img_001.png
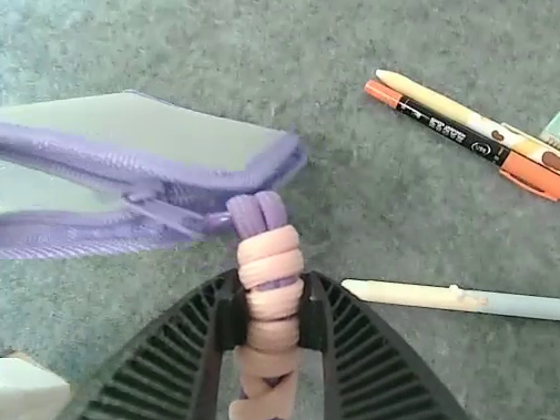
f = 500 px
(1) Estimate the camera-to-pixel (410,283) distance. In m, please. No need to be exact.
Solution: 0.29 m.
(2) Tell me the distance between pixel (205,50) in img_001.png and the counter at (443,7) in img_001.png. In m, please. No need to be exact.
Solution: 0.17 m.
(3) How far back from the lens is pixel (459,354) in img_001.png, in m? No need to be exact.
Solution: 0.28 m.
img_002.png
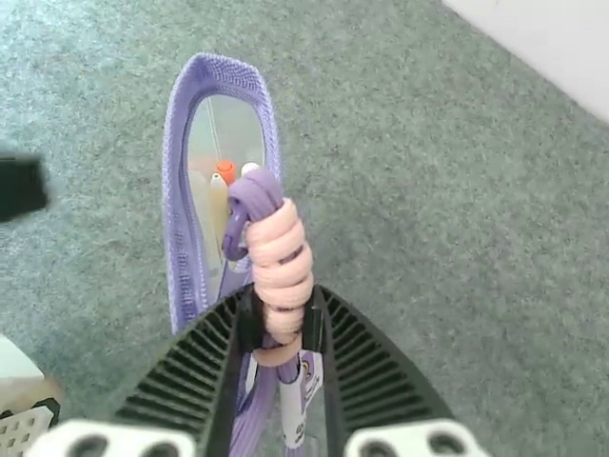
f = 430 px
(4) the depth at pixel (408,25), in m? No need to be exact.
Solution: 0.44 m.
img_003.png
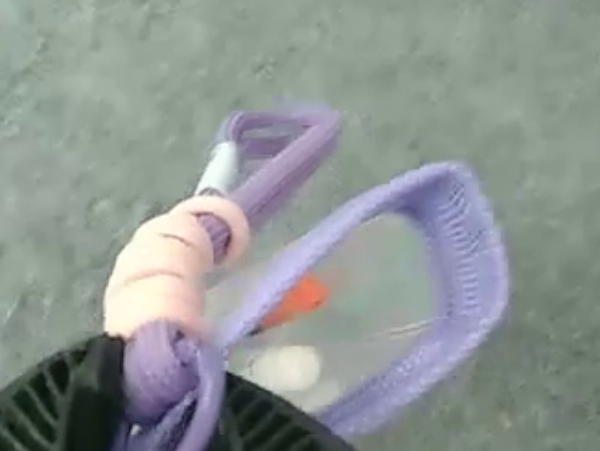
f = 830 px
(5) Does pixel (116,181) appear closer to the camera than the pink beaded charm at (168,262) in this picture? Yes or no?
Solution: No.
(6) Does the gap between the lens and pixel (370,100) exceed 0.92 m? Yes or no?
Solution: No.
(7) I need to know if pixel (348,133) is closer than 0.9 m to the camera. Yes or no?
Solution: Yes.
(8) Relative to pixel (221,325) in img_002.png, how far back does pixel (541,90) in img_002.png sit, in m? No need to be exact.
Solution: 0.32 m.
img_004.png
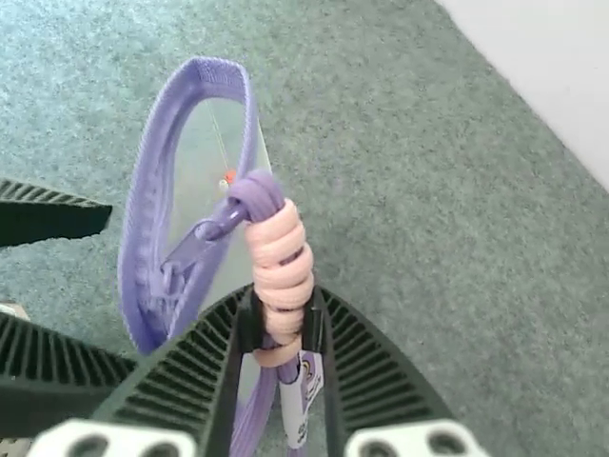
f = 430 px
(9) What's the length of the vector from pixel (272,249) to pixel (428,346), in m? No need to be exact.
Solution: 0.28 m.
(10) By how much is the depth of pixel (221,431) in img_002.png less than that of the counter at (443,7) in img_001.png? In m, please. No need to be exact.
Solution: 0.25 m.
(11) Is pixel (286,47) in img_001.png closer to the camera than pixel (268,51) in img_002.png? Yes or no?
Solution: Yes.
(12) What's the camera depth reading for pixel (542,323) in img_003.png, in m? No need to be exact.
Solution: 0.35 m.
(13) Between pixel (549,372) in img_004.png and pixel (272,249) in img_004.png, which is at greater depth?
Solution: Pixel (549,372) in img_004.png.
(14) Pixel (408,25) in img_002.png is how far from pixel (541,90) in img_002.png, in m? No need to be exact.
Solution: 0.15 m.
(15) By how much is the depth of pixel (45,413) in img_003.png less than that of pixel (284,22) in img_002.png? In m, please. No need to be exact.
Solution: 0.32 m.
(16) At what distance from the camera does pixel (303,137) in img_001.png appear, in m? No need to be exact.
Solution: 0.33 m.
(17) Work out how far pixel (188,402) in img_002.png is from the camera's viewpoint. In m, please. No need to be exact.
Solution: 0.09 m.
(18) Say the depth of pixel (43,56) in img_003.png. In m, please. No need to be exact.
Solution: 0.37 m.
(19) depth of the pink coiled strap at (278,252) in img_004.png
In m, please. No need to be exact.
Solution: 0.11 m.
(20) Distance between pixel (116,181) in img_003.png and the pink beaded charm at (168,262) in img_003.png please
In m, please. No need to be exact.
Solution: 0.23 m.
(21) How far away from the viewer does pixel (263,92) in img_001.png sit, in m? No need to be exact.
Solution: 0.34 m.
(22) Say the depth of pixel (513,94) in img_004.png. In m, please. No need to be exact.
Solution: 0.47 m.
